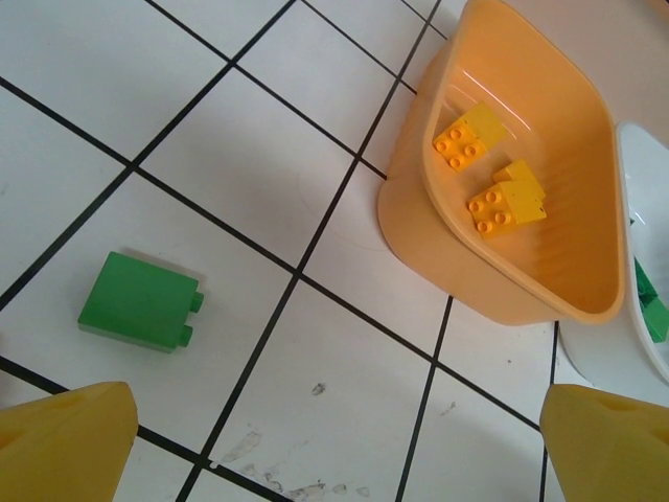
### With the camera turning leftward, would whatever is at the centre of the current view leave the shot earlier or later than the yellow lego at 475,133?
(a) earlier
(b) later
(b)

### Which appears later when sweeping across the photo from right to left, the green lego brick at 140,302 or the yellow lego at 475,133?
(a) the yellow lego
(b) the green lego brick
(b)

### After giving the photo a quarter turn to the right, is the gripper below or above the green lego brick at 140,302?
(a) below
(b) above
(a)

